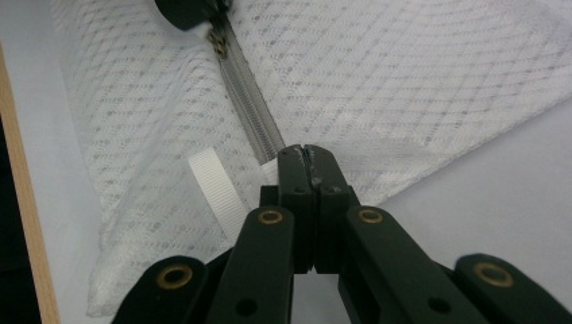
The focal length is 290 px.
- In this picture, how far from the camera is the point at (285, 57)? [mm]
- The point at (285, 57) sits about 135 millimetres away.
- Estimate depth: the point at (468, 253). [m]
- Roughly 0.095 metres from the viewpoint.
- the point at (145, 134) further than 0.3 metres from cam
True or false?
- false
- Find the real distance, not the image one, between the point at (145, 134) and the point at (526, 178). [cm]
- About 15.2 centimetres, straight-line.
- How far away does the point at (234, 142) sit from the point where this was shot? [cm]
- Maybe 10.8 centimetres.
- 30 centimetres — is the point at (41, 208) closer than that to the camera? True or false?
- true
